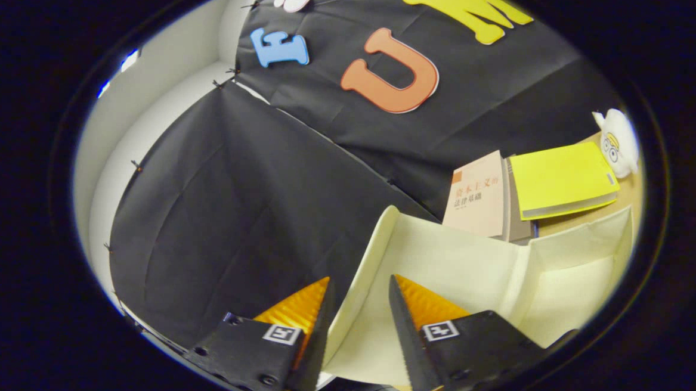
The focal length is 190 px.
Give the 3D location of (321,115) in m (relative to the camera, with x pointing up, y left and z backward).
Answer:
(0.395, 0.120, -0.757)

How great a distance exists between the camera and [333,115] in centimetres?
72.5

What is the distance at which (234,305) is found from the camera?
580mm

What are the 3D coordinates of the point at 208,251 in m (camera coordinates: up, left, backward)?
(-0.262, 0.592, -0.612)

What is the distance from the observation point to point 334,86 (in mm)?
611

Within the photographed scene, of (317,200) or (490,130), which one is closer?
(490,130)

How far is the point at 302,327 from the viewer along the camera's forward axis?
71mm

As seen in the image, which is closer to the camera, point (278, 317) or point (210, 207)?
point (278, 317)

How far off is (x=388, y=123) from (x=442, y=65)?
0.318m

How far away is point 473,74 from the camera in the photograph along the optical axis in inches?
12.82

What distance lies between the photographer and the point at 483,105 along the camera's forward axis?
1.272ft

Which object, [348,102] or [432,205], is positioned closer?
[348,102]

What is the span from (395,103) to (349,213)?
1.692 feet

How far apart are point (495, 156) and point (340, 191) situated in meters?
0.593

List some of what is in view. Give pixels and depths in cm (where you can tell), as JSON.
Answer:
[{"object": "beige book", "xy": [480, 196], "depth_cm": 36.9}, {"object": "cream fabric storage box", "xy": [575, 282]}, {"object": "yellow book", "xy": [560, 177]}, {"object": "wooden table", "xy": [627, 188]}, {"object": "white plush toy", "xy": [618, 143]}]

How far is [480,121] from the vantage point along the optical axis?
0.432 m

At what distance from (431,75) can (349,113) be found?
358 millimetres

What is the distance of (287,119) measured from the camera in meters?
0.808
